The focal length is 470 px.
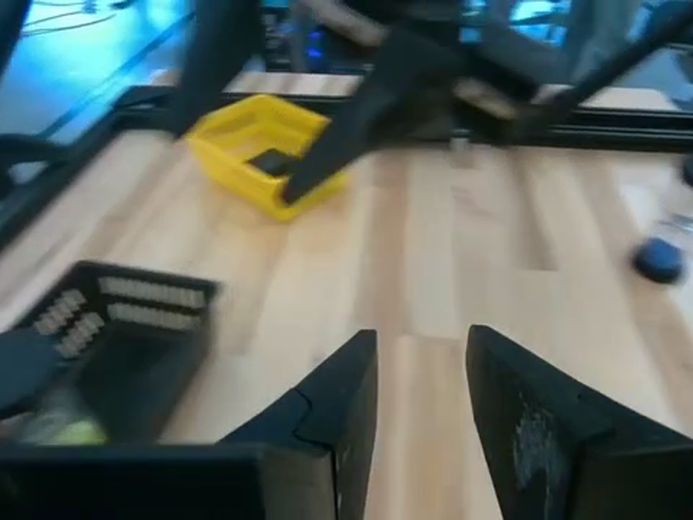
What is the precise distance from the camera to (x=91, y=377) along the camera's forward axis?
333mm

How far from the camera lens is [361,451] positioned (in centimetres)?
7.8

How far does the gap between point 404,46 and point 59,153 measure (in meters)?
0.468

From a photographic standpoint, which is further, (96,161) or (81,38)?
(81,38)

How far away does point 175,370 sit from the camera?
0.947ft

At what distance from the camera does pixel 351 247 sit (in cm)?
42.4

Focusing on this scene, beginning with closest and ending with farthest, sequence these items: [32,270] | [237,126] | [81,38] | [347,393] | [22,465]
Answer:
[22,465] → [347,393] → [32,270] → [237,126] → [81,38]

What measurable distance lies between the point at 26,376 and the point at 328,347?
0.181 metres

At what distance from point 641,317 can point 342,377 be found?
1.170 ft

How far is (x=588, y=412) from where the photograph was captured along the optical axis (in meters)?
0.063

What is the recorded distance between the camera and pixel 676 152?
521 millimetres

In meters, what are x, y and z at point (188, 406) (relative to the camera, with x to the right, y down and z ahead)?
(-0.103, 0.096, 0.314)

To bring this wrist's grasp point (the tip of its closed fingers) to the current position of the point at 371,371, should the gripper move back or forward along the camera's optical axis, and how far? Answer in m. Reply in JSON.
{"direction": "back", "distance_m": 0.023}

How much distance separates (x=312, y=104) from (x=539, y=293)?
1.293 ft

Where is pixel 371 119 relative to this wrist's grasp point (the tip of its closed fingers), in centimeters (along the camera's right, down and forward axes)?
(-0.9, -7.3, 6.9)

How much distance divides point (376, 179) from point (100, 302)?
0.283 meters

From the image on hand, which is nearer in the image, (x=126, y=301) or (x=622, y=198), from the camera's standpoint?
(x=126, y=301)

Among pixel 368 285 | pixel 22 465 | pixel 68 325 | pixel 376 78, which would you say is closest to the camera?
pixel 22 465

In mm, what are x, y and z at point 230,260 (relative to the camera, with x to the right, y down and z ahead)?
(-100, 1, 417)

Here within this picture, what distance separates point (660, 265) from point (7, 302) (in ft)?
1.747

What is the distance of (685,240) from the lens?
358mm

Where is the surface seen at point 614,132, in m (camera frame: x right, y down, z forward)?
(0.318, -0.152, 0.529)

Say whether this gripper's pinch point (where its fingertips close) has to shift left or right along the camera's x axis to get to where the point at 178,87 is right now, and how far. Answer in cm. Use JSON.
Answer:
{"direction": "left", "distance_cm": 8.3}

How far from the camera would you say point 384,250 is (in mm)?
418

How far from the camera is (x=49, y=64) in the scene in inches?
122.70

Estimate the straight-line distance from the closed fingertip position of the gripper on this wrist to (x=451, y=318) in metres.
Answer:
0.258
